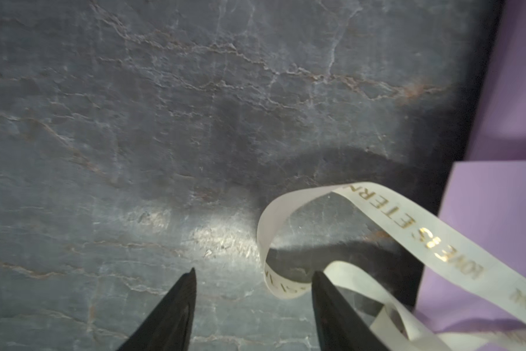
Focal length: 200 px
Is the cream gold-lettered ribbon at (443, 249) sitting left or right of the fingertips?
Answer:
Right
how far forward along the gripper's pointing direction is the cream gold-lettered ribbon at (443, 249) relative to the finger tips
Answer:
~2.3 cm
